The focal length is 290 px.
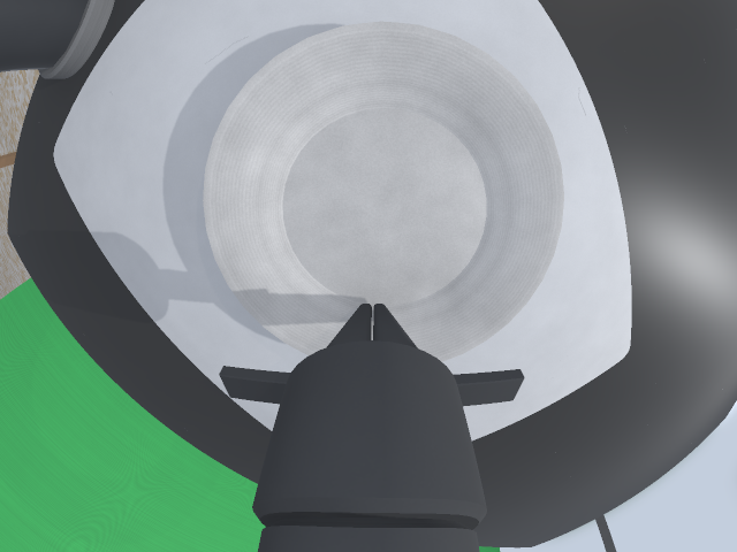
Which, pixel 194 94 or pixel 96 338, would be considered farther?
pixel 96 338

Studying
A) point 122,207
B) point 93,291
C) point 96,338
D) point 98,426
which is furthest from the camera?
point 98,426

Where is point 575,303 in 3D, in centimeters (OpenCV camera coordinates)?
(13.8, 1.8, 15.6)

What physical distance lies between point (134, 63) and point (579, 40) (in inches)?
10.00

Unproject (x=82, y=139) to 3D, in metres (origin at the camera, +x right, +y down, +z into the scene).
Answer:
(-0.202, -0.096, 0.112)

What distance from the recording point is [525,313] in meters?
0.160

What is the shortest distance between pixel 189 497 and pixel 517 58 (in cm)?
63.7

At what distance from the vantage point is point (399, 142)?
11.8cm

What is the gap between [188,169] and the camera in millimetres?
127

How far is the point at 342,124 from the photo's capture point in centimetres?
11.5

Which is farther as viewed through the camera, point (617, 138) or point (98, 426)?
point (98, 426)

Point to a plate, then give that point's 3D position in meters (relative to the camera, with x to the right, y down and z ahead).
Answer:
[384, 189], at (0.007, -0.040, 0.128)

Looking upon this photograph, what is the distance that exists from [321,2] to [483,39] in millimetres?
78

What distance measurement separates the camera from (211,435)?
9.52 inches

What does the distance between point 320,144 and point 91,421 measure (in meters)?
0.509

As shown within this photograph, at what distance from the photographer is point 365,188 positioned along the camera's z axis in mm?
128

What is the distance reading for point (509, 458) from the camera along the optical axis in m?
0.246

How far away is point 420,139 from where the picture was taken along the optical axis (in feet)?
0.383
